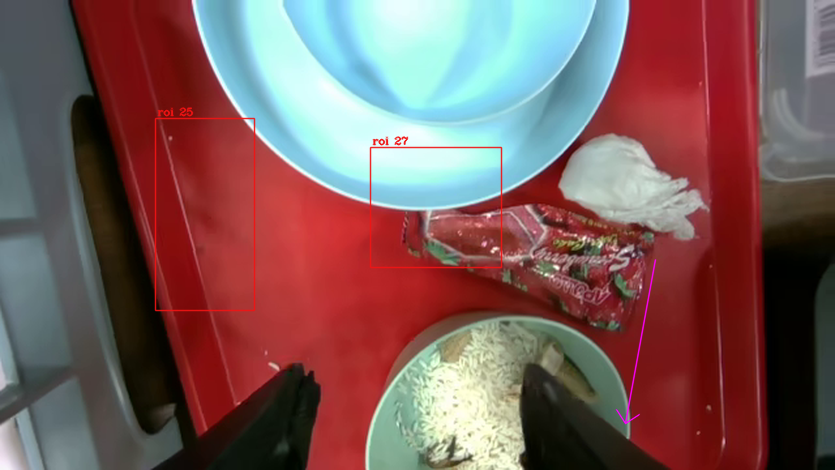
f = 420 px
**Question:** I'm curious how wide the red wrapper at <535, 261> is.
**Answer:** ~0.043 m

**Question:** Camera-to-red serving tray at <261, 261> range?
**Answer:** ~0.202 m

